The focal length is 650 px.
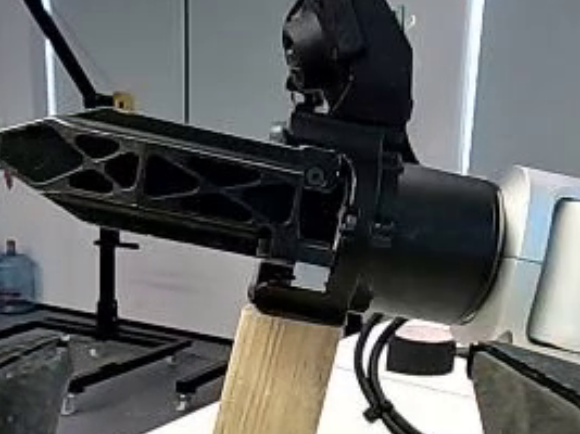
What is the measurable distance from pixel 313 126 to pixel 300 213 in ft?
0.10

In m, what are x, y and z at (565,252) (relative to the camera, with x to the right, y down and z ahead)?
(0.078, 0.010, 0.186)

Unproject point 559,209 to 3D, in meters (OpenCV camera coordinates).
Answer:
(0.077, -0.002, 0.190)

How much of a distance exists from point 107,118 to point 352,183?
0.06 metres

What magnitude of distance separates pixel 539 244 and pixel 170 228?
0.10 metres

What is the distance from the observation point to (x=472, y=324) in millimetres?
190

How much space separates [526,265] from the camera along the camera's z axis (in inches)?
7.34

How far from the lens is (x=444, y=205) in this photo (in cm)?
18.2

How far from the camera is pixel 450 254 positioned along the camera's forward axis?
17.9 cm

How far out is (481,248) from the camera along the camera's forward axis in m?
0.19

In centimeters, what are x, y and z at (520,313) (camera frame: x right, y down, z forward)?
(6.6, 2.8, 18.7)

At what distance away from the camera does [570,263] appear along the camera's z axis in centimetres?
18.5

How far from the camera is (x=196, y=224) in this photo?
158 millimetres

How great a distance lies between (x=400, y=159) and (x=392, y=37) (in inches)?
1.27

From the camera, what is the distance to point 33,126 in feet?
0.55

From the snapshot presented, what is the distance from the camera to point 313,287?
166mm
